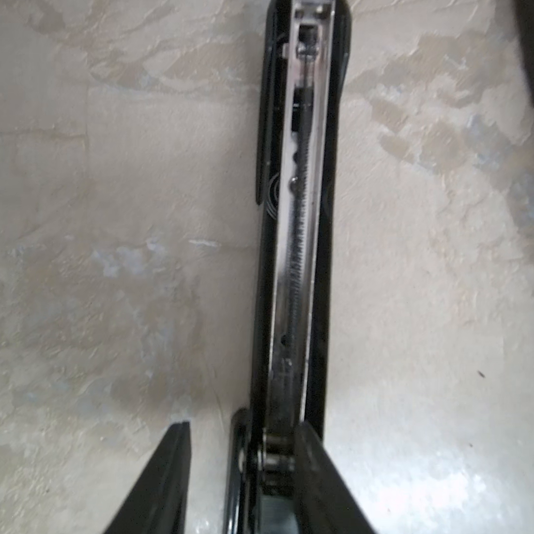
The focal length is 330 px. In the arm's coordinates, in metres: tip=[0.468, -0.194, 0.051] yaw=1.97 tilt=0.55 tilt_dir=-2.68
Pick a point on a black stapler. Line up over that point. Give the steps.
Black stapler: at (301, 202)
Where the gripper would land: (238, 404)
Gap right in the picture ≈ 0.021 m
Gap up in the picture ≈ 0.068 m
Picture right, in the arm's axes = (cos(yaw), sin(yaw)) = (cos(1.97), sin(1.97)) = (-0.389, 0.921)
Picture up, in the arm's axes = (-sin(yaw), cos(yaw)) = (-0.921, -0.389)
Move = gap right × picture right + gap up × picture up = 0.021 × (-0.389, 0.921) + 0.068 × (-0.921, -0.389) = (-0.071, -0.007) m
New position = tip + move = (0.468, -0.194) + (-0.071, -0.007) = (0.397, -0.201) m
Length of the move = √((-0.071)² + (-0.007)²) = 0.071 m
Lined up before the move (within 0.02 m)? 0.071 ≥ 0.02, so no
